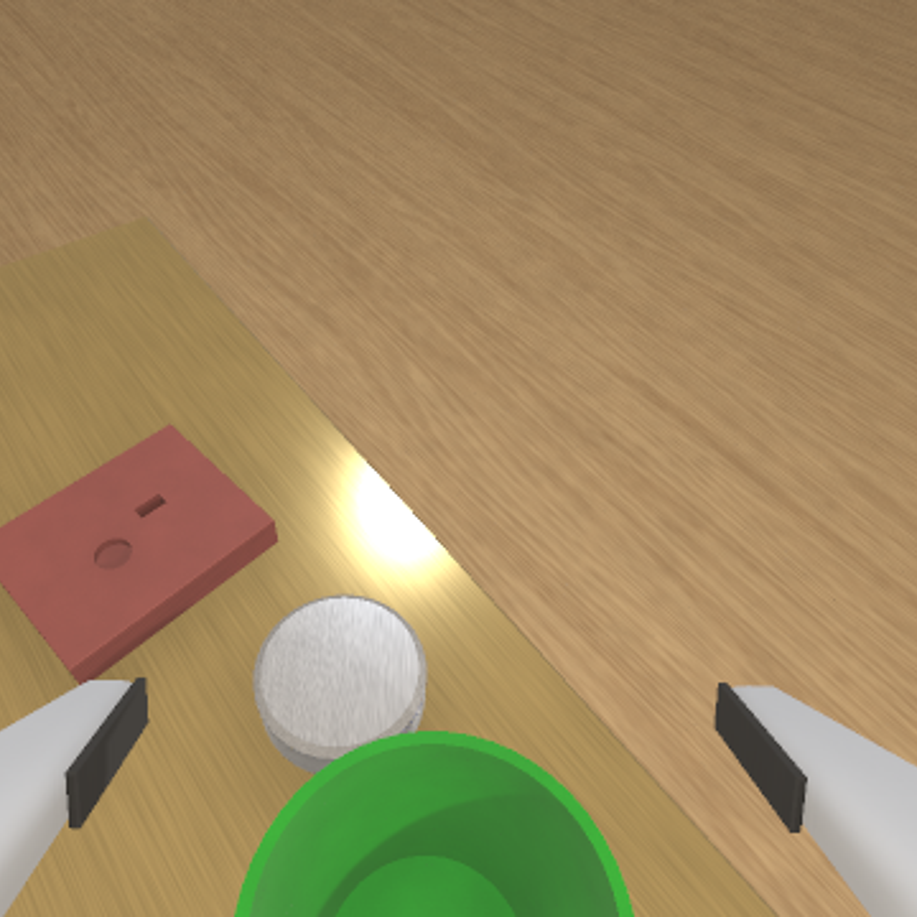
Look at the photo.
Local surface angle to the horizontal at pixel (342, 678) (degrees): 0 deg
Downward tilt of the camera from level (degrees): 50 deg
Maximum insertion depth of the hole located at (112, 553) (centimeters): 0.6 cm
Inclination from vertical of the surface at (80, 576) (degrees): 90 deg
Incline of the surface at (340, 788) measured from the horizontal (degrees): 84 deg
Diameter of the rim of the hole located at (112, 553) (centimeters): 2.0 cm
